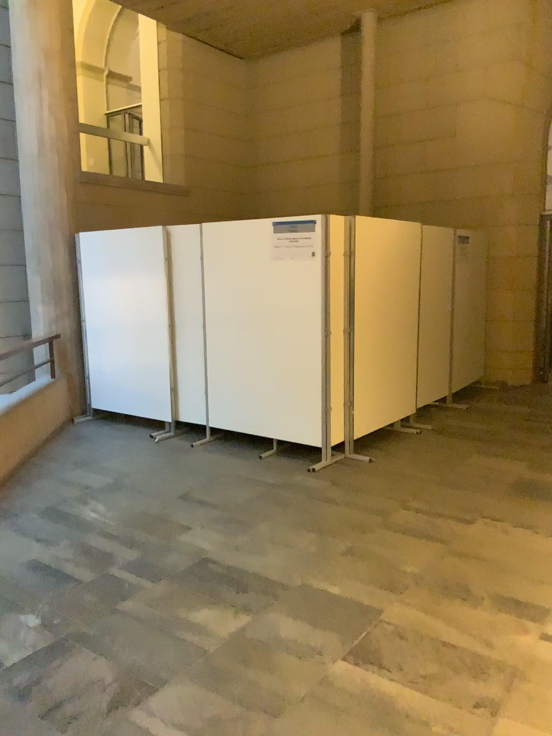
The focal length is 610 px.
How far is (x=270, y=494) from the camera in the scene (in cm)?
419

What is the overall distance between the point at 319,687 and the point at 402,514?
169cm

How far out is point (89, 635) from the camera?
258cm

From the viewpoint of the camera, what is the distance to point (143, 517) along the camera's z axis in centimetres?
381

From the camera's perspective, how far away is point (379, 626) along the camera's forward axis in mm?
2596

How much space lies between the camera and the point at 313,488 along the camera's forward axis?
428 cm

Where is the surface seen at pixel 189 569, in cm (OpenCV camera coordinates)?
(-44, 108, 314)

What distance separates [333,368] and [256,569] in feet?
6.43

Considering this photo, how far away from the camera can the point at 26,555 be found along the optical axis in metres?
3.31

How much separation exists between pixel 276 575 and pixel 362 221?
111 inches

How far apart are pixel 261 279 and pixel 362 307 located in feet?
2.75

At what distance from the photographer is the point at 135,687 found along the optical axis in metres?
2.25

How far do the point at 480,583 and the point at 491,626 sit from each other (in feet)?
1.20

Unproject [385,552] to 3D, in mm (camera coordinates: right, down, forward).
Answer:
(593, 1032, 3283)

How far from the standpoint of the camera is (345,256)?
4.66 meters

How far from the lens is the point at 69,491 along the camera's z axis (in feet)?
13.9

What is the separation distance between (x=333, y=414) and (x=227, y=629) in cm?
241

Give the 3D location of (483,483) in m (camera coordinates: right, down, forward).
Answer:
(1.45, 0.86, 4.27)
